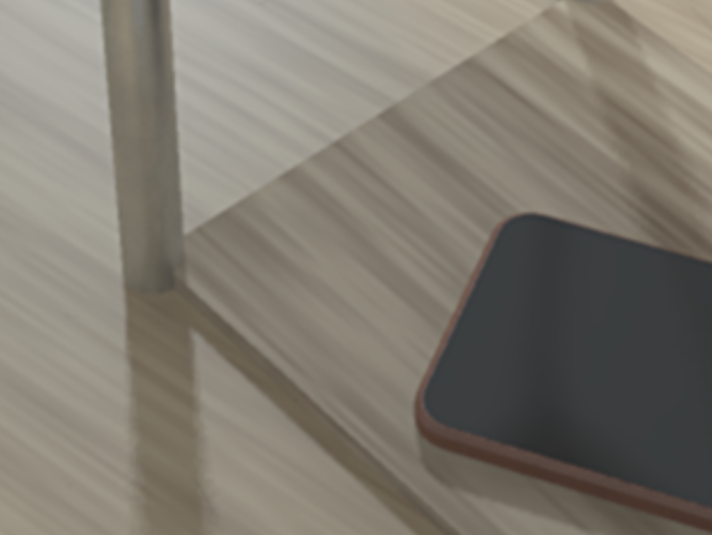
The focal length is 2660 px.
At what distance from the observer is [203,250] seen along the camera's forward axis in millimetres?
682

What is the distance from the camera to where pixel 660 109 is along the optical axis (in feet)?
2.353

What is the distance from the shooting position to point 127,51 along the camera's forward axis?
2.022ft

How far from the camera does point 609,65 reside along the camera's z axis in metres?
0.728

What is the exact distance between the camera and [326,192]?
696 millimetres

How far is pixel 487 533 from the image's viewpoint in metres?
0.624

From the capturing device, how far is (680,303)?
66.1 cm
